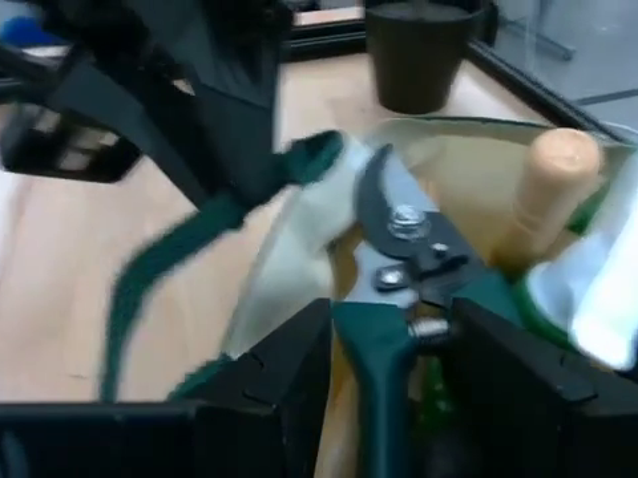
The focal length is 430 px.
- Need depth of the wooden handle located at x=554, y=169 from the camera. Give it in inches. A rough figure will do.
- Somewhere near 4in.
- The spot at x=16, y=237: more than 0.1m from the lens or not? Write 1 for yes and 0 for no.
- 1
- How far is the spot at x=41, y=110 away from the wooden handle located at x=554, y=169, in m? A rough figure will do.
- Around 0.20m.
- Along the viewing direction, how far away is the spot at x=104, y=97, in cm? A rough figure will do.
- About 16cm.
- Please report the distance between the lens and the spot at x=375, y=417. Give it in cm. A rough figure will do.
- 9cm from the camera.
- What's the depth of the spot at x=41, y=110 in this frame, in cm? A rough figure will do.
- About 19cm from the camera.
